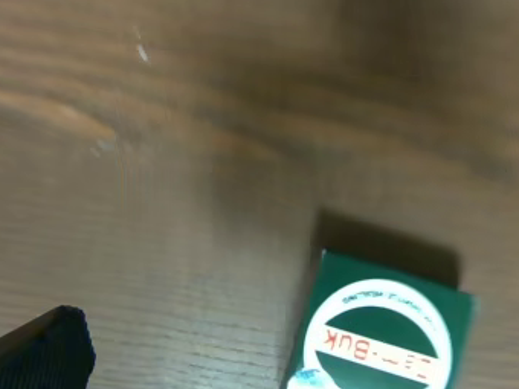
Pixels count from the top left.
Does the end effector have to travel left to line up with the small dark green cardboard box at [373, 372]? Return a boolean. False
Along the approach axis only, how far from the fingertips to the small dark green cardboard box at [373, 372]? Still 6.1 centimetres.
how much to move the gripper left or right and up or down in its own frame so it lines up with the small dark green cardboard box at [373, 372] Move 2.3 centimetres to the right and 8.4 centimetres down.
